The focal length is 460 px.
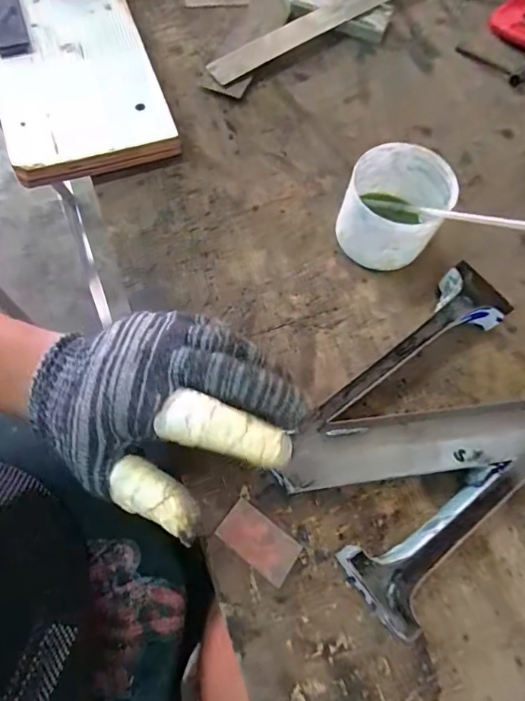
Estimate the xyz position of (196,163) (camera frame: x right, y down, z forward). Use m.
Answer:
(-0.052, -0.146, 0.351)

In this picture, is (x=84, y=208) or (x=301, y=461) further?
(x=84, y=208)

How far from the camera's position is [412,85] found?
40.0 centimetres

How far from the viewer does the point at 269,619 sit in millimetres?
249

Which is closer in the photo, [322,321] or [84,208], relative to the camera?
[322,321]

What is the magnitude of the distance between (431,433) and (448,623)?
102 mm

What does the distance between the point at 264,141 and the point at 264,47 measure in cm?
9.4

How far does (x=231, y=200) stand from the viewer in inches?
13.46

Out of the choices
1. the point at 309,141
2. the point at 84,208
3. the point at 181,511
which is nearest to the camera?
the point at 181,511

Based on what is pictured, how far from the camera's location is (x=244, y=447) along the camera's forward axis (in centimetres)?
22.3

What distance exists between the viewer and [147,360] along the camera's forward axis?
23.5 cm

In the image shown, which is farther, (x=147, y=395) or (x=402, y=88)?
(x=402, y=88)

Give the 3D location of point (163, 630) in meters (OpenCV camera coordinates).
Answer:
(-0.085, 0.239, 0.387)

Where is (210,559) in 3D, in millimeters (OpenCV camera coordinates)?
(-30, 117, 257)

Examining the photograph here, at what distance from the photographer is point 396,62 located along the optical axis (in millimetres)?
407

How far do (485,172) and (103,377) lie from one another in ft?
1.092

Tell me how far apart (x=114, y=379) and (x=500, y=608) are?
0.245 m

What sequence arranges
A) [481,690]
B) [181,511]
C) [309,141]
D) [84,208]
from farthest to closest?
1. [84,208]
2. [309,141]
3. [481,690]
4. [181,511]

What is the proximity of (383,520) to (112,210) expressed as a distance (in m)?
0.278

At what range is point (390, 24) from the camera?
1.364 ft

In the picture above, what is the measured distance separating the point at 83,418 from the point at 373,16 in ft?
1.389

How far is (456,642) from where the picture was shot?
254 mm

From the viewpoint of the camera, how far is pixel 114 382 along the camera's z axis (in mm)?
230
